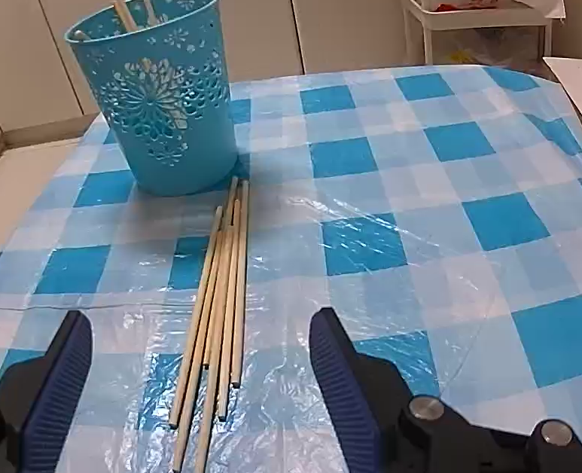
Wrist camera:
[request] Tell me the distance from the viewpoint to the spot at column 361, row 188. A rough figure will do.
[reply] about 38 cm
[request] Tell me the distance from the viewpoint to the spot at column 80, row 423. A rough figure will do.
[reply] about 24 cm
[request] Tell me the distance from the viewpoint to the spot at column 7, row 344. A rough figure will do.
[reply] about 29 cm
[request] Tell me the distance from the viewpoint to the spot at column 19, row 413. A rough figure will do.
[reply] about 7 cm
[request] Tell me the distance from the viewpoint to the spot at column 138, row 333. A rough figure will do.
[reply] about 29 cm
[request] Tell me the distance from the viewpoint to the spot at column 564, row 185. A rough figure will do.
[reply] about 34 cm
